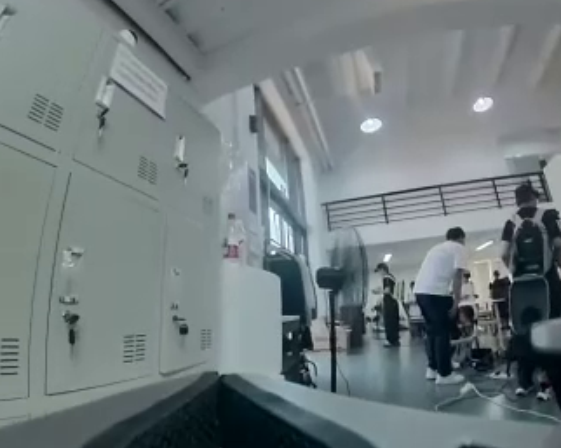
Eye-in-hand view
**Question:** Say how far the spot at pixel (216,103) is from the spot at pixel (103,304). (Unit: feet) Return JSON.
**Answer:** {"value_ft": 6.9}

**Question:** Depth estimate for the spot at pixel (216,103), please. (Unit: feet) Return JSON.
**Answer:** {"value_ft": 7.0}

**Question:** Camera distance of the spot at pixel (361,375) (feet)? Return JSON.
**Answer:** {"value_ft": 9.1}

